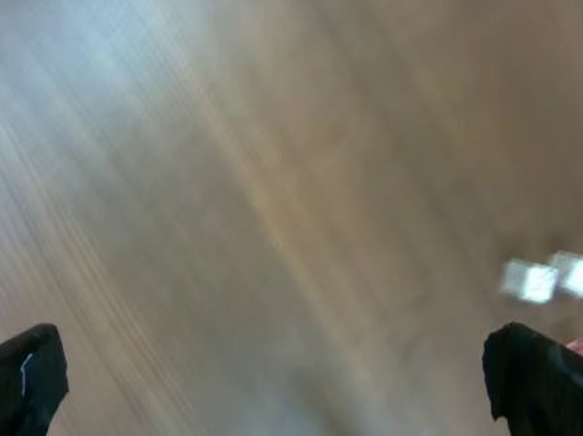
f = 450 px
lateral correction for the tree cube at x=530, y=278:
right
the tree cube at x=530, y=278 depth estimate:
0.41 m
